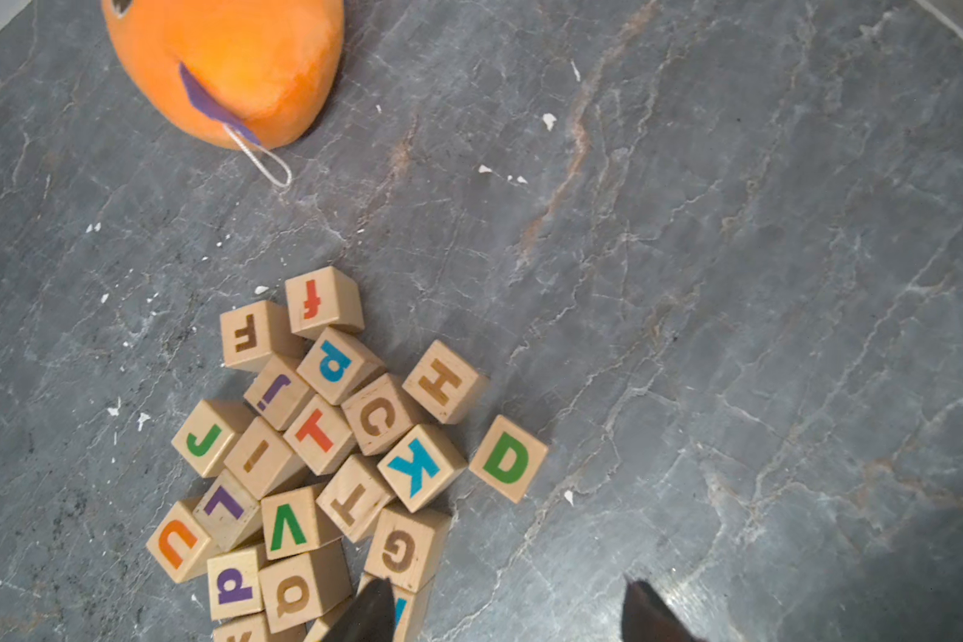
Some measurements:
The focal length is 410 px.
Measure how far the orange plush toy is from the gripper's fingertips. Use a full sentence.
The Euclidean distance from the gripper fingertips to the orange plush toy is 25.4 centimetres.
